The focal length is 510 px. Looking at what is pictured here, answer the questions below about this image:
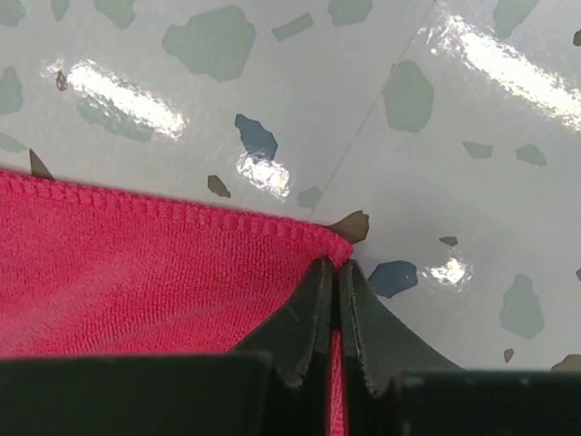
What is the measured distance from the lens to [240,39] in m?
0.13

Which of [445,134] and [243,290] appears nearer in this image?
[445,134]

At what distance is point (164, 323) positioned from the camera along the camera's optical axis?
16.4cm

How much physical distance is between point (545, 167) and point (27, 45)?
143 mm

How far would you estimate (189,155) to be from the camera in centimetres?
14.5

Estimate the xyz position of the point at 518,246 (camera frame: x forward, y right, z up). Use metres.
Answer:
(0.141, 0.066, -0.008)

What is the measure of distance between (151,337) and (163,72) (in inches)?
3.27

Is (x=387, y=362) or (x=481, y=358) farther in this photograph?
(x=481, y=358)

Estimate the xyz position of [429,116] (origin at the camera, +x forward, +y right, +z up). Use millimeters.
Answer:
(131, 37, 27)

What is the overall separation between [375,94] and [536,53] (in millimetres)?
42

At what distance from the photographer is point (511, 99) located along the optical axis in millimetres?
126

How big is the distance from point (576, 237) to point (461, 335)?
0.05 m

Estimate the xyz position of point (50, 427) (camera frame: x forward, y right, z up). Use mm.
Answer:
(33, -15, -13)

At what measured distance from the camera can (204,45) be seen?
0.13 m

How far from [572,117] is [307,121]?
70 millimetres

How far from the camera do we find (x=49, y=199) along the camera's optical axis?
0.505 ft

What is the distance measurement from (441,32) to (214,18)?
0.06 metres

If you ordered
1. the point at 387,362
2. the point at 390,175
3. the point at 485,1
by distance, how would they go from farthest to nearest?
the point at 390,175, the point at 485,1, the point at 387,362

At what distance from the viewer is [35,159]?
15.2 cm

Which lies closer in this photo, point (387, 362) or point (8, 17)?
point (387, 362)

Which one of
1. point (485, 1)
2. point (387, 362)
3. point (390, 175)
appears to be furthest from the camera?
point (390, 175)

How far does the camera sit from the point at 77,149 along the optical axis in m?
0.15

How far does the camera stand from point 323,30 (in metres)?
0.13
